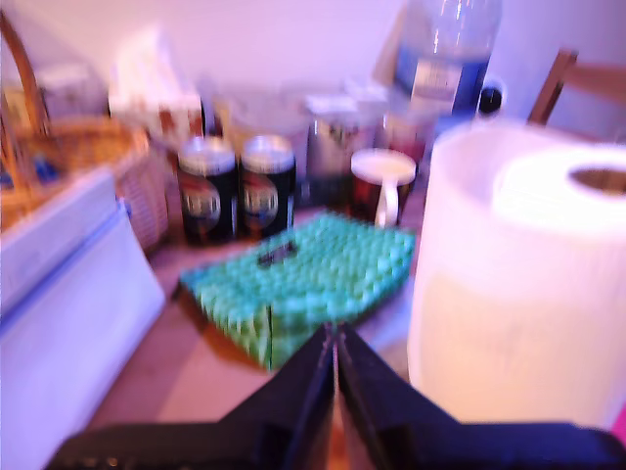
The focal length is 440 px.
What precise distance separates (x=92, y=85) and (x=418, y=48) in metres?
0.481

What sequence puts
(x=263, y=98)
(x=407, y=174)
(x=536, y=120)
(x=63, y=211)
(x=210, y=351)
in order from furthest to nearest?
(x=536, y=120) > (x=263, y=98) > (x=407, y=174) > (x=210, y=351) > (x=63, y=211)

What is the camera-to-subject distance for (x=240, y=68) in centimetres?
68.9

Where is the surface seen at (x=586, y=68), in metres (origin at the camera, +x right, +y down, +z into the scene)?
(0.521, -0.337, 0.867)

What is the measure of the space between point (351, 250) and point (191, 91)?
0.331 metres

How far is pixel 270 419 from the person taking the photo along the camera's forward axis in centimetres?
8.0

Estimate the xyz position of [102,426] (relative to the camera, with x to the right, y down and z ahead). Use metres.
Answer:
(-0.158, 0.135, 0.324)

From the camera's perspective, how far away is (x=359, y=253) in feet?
1.491

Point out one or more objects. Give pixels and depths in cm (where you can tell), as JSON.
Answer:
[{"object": "roll", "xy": [518, 275]}, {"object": "green box", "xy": [304, 284], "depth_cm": 44.4}]

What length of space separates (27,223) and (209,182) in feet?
0.680

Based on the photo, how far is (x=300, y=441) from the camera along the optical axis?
8.0cm

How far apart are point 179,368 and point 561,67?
91.4cm

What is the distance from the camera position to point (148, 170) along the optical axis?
1.468 ft

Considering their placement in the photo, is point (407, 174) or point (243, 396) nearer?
point (243, 396)

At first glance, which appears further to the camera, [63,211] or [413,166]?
[413,166]

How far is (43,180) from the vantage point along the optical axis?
492 mm

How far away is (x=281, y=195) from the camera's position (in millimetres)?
494

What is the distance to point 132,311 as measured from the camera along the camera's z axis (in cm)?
37.8
